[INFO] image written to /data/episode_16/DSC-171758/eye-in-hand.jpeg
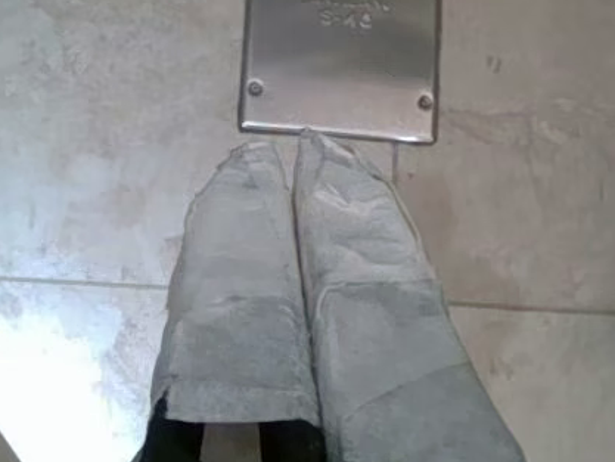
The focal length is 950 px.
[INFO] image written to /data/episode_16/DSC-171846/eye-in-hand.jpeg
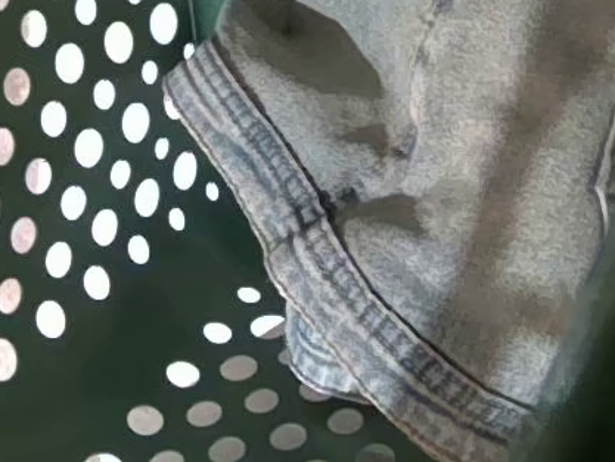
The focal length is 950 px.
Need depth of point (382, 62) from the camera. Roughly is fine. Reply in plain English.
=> The camera is 35 cm from point (382, 62).
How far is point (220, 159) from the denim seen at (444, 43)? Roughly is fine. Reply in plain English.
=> Around 11 cm, point to point.
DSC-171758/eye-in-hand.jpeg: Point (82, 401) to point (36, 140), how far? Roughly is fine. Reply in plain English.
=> About 20 cm, straight-line.
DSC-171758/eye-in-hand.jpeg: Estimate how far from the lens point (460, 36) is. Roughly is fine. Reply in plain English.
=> 76 cm from the camera.
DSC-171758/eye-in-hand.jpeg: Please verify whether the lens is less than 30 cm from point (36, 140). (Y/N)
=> N
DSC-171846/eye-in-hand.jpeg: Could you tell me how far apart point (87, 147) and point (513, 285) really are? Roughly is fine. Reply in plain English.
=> Looks like 18 cm.
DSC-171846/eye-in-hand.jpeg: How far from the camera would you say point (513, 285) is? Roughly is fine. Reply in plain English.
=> It's about 29 cm away.
